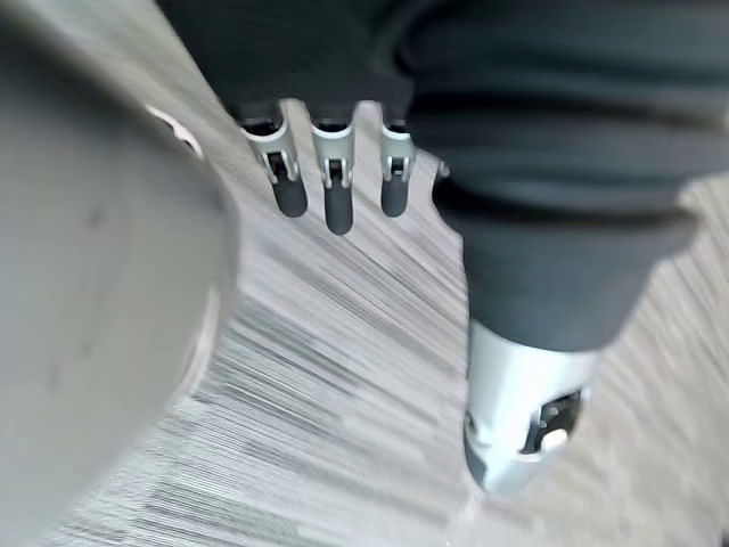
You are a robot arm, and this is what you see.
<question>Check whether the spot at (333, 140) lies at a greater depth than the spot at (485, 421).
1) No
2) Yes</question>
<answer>2</answer>
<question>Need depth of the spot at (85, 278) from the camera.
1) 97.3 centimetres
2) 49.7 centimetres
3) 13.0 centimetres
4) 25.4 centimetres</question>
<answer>3</answer>
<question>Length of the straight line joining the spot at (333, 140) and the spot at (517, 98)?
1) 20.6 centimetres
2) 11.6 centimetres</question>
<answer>2</answer>
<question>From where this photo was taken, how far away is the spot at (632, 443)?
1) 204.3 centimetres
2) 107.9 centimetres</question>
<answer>2</answer>
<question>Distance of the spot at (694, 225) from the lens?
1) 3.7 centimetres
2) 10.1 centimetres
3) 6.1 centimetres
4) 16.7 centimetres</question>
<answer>3</answer>
